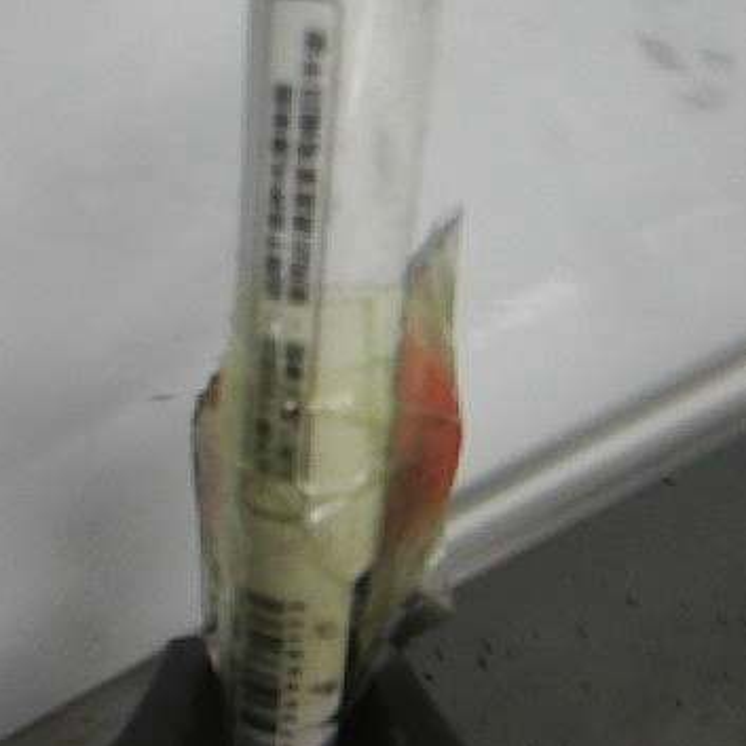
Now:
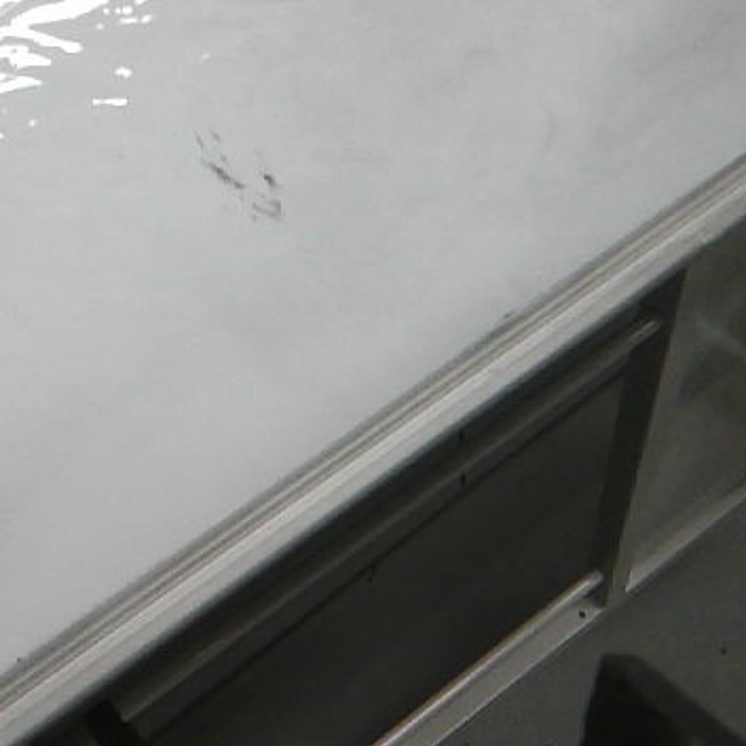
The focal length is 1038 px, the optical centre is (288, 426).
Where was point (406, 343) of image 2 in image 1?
out of view
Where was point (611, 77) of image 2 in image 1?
out of view
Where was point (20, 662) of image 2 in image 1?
hidden
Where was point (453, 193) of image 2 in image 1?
out of view
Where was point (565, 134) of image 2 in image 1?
out of view
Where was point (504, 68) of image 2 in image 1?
out of view
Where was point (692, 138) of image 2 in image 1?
out of view
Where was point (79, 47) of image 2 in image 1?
out of view
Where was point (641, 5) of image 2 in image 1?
out of view
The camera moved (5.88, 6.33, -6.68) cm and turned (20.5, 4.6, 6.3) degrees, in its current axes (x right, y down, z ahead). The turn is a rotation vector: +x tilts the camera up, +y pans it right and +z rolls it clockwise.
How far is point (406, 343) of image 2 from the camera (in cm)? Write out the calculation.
In image 1: out of view, so can't triangulate
Depth ~ 31.4 cm
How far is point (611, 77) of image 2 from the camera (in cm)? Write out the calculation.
In image 1: out of view, so can't triangulate
Depth ~ 31.9 cm
